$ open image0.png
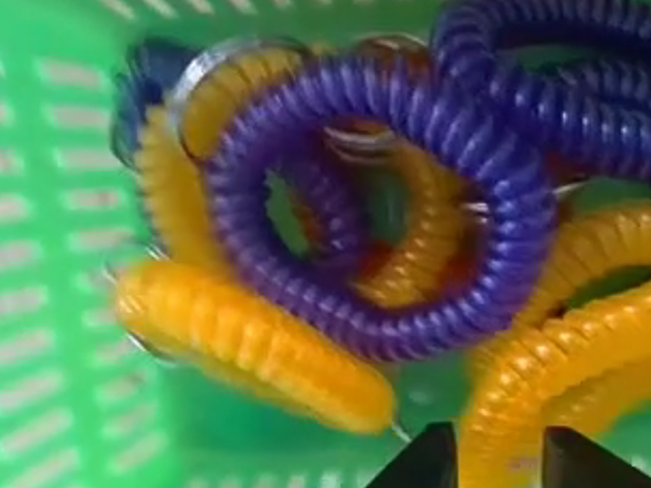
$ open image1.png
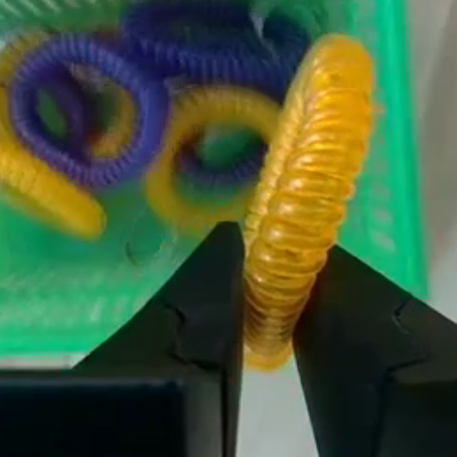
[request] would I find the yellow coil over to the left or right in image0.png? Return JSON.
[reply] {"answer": "left"}
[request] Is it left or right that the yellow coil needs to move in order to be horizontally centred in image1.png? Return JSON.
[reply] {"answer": "left"}
